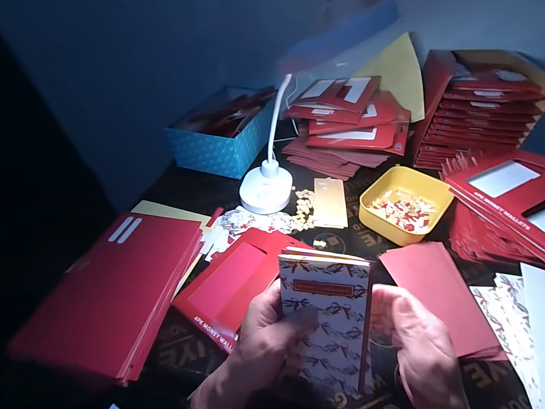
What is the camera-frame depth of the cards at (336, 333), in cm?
26.9
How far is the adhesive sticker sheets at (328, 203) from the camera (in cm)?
58.0
